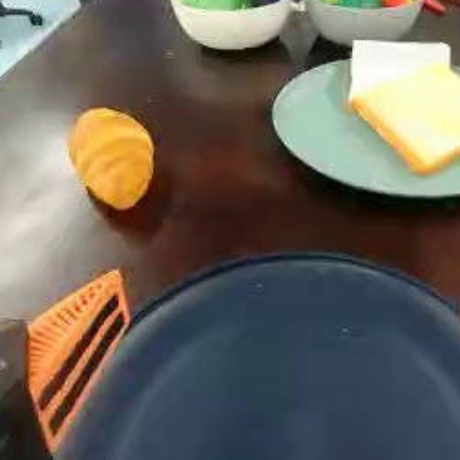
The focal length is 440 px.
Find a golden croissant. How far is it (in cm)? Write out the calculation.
Location: (114, 159)
Opposite edges: (68, 136), (151, 177)
Apparent size = √((151 − 68)² + (177 − 136)²) = 93 px
Physical size ≈ 8.2 cm
Depth = focal length × physical size ÷ apparent size = 440 × 8.2 ÷ 93 = 38.8 cm
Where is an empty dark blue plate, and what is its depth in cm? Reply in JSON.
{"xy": [298, 453], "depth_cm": 22.1}
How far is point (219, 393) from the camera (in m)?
0.24
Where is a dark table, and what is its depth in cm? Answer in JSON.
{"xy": [225, 225], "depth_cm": 34.8}
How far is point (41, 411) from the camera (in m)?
0.12
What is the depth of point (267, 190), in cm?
38.0
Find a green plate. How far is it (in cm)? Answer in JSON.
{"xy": [316, 132], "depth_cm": 43.3}
